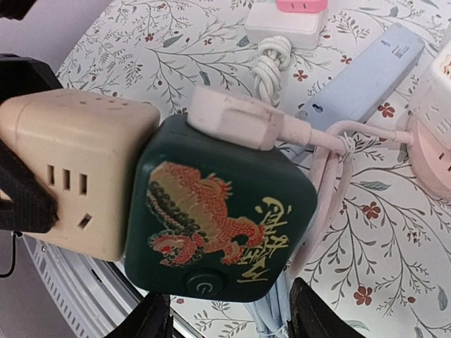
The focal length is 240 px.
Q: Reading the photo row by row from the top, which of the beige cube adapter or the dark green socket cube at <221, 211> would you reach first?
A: the beige cube adapter
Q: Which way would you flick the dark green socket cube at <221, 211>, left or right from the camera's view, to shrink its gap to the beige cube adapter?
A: left
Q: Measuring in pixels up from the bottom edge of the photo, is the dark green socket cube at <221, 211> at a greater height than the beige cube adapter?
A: no
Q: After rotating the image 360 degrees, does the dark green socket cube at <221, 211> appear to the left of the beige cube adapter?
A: no
